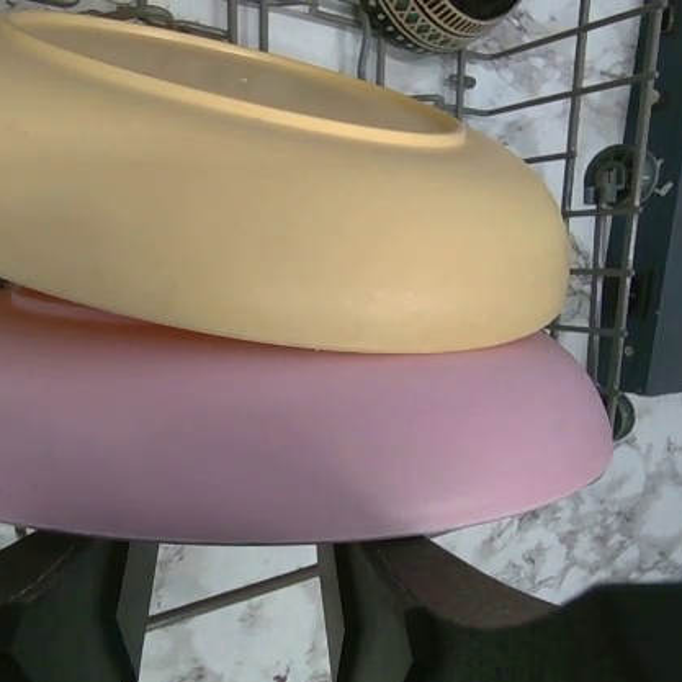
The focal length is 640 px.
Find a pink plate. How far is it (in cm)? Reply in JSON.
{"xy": [15, 408], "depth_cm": 10.1}
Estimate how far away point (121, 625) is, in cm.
11.6
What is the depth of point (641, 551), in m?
0.60
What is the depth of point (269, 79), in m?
0.19
